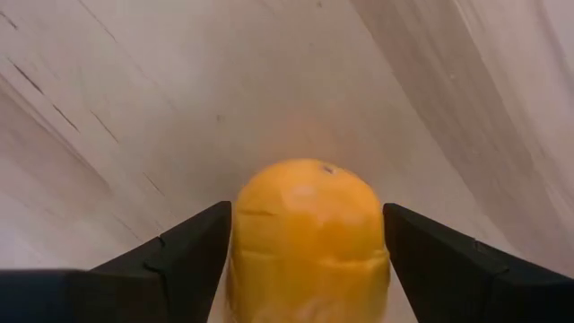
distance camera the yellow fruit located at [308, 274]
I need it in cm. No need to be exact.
9
